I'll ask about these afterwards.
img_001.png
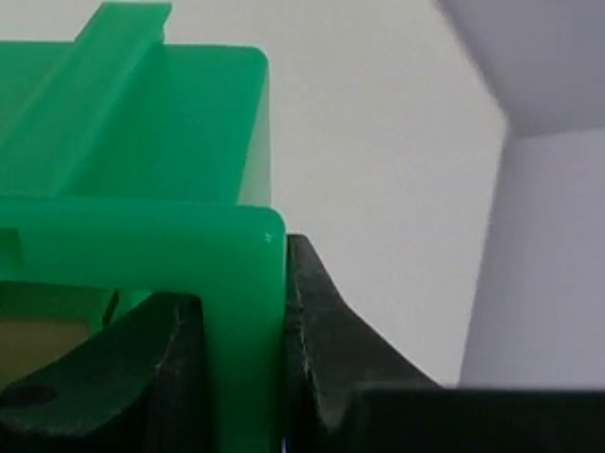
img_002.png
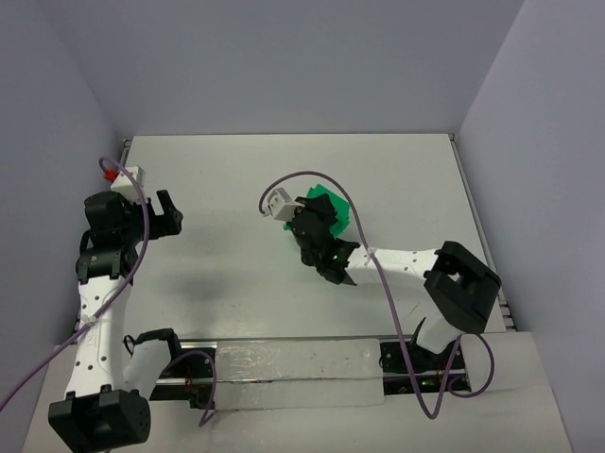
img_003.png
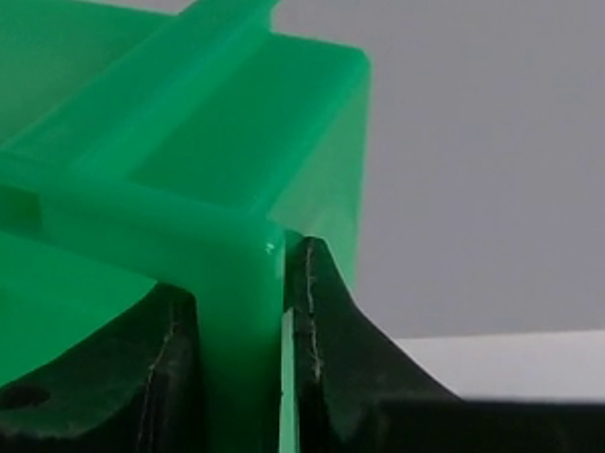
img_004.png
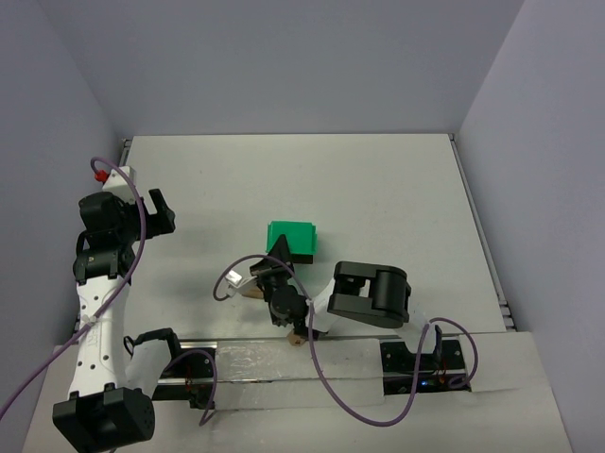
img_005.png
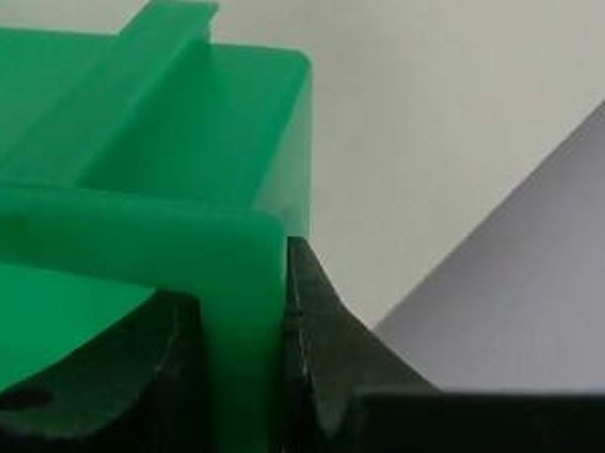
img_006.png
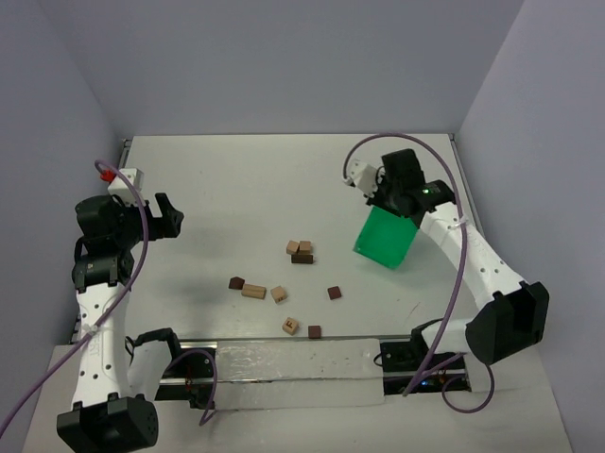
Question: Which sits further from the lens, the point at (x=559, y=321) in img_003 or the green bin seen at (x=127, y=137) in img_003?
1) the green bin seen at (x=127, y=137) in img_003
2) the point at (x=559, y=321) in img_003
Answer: 2

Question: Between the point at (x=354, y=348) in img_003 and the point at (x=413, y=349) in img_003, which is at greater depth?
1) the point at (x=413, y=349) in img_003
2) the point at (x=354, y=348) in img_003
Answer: 1

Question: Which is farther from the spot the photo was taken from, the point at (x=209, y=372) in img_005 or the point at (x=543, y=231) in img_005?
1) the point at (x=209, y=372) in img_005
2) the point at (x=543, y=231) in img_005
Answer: 2

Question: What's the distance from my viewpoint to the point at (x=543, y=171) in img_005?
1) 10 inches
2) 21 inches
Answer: 2

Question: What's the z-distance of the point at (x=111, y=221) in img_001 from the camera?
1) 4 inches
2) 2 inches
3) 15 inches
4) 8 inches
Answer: 1

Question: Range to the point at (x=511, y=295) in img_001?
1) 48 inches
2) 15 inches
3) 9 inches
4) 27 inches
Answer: 4

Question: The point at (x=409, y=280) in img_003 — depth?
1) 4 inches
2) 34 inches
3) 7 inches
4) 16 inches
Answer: 2

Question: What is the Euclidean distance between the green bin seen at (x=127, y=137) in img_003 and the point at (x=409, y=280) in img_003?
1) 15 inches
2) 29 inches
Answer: 2

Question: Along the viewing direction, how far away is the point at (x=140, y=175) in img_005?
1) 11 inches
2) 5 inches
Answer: 2

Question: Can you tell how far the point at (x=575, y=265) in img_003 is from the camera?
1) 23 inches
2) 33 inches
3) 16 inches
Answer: 2

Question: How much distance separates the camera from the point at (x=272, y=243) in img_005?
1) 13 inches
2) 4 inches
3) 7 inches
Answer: 2

